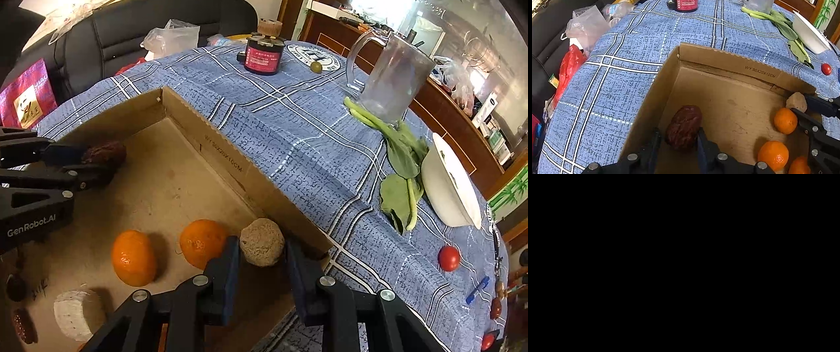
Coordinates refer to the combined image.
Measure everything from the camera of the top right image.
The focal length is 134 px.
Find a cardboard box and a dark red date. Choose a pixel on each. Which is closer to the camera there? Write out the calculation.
Cardboard box: pixel (721, 71), depth ≈ 15.5 cm
Dark red date: pixel (683, 127), depth ≈ 10.9 cm
Compare the depths: 10.9 < 15.5
Closer to the camera: dark red date
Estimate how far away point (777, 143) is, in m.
0.092
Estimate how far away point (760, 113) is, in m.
0.137
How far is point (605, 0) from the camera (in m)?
0.700
